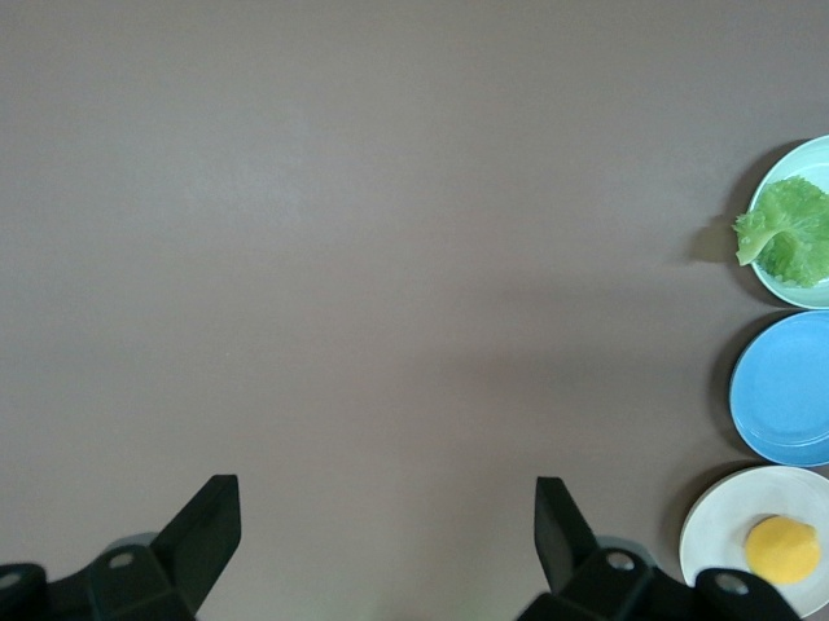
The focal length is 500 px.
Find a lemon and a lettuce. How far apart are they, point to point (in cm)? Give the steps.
Lemon: at (783, 547), depth ≈ 62.2 cm
Lettuce: at (792, 232), depth ≈ 56.8 cm
Difference in the image plane ≈ 38.7 cm
Depth difference = 62.2 − 56.8 = 5.4 cm
Total distance = √(difference in the image plane² + depth difference²) = √(38.7² + 5.4²) = 39.1 cm
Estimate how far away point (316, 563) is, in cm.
67.4
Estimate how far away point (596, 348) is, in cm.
62.3
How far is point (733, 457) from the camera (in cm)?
64.6
